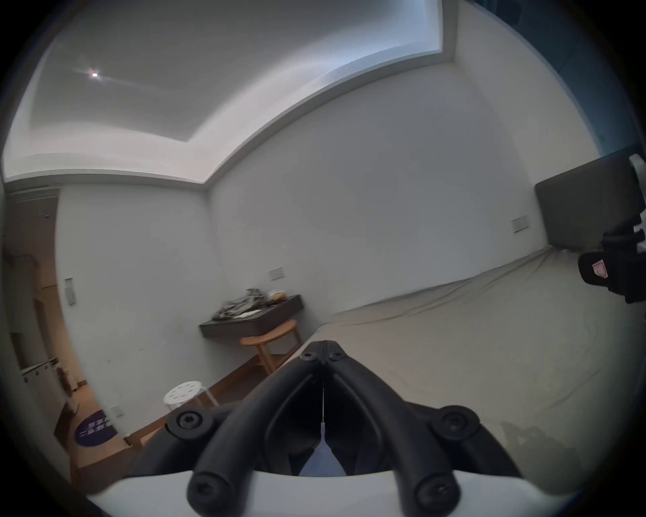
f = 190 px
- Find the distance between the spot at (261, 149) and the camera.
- Roughly 1.75 metres.
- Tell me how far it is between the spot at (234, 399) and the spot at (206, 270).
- Roughly 1.42 metres.
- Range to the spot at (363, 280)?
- Roughly 1.52 metres.
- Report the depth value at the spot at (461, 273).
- Roughly 1.19 metres.
